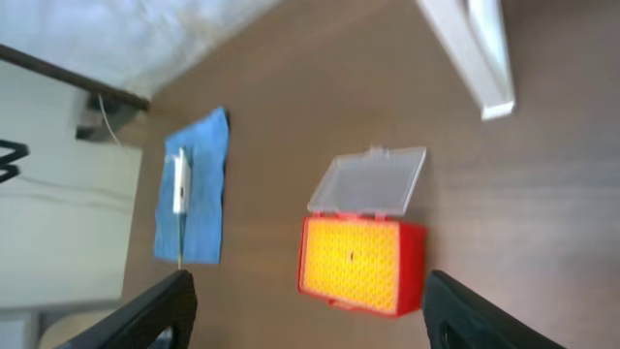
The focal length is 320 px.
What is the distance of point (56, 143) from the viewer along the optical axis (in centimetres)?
140.3

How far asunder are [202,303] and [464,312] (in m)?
0.590

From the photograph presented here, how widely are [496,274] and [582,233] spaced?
0.071 m

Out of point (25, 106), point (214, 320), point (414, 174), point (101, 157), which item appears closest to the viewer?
point (414, 174)

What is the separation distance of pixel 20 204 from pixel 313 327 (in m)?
1.457

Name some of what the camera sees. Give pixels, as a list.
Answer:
- thin dark cable (108, 127)

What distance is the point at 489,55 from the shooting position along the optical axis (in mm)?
243

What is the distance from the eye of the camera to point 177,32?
27.90 inches

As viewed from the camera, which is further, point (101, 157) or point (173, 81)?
point (101, 157)

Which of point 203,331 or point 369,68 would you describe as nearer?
point 369,68

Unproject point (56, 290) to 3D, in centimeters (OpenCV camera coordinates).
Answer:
(-103.7, 46.8, 129.8)

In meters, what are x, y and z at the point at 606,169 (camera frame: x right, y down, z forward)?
(0.226, -0.006, 0.238)

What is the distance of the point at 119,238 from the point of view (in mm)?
1521

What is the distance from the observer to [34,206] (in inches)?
51.26

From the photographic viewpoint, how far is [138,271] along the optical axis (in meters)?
0.829

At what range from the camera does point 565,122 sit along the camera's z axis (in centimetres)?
26.1

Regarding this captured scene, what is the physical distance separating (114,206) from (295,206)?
1412 mm

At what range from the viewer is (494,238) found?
281mm
